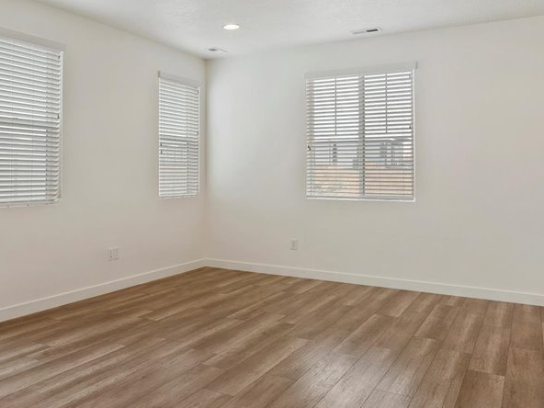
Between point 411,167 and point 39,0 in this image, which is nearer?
point 39,0

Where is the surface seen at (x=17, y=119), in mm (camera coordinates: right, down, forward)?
(-2205, -727, 4131)

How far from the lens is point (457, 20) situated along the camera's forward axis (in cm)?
555

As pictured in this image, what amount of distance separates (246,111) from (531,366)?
164 inches

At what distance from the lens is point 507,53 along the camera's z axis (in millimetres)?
5639

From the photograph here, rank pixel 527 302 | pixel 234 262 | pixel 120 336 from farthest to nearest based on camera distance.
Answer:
pixel 234 262
pixel 527 302
pixel 120 336

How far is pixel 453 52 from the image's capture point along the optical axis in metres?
5.81

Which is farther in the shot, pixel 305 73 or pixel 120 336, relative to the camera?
pixel 305 73

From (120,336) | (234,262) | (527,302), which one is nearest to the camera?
(120,336)

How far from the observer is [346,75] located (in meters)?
6.23

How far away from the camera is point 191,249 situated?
6.80 m

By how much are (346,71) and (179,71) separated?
2.02m

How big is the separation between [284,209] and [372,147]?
4.21 ft

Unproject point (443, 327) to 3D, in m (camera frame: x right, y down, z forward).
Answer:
(1.35, 1.00, 4.69)

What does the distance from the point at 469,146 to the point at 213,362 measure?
3710 mm

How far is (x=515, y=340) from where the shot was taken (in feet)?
14.6

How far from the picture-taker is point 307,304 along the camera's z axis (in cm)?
524

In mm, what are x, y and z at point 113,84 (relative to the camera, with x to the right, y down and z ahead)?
(-1699, -1285, 5255)

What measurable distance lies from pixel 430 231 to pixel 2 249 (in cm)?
436

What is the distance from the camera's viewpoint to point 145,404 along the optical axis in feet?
9.24

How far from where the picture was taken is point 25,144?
422 centimetres

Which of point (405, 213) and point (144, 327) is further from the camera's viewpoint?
point (405, 213)

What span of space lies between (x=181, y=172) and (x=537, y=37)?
13.1ft
